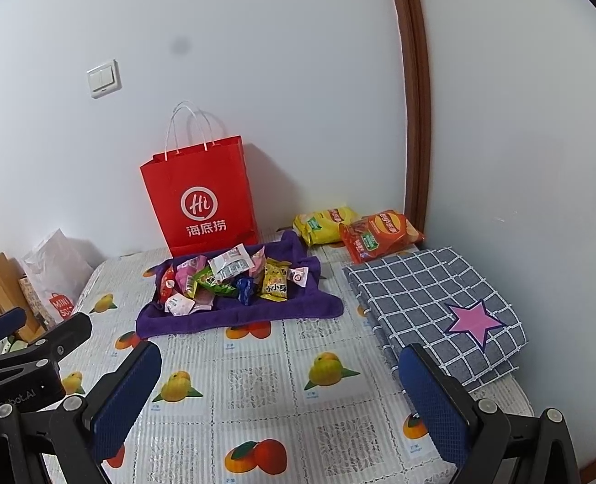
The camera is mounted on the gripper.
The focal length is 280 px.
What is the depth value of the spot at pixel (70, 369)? The depth is 38.6 cm.
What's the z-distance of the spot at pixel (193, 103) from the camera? About 59.6 cm from the camera.
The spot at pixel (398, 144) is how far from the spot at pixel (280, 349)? The distance is about 64.2 cm.
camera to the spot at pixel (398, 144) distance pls Roughly 74.6 cm.
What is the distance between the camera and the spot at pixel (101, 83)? The camera is 50.1 cm from the spot at pixel (101, 83).
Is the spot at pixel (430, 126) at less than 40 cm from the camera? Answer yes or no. no
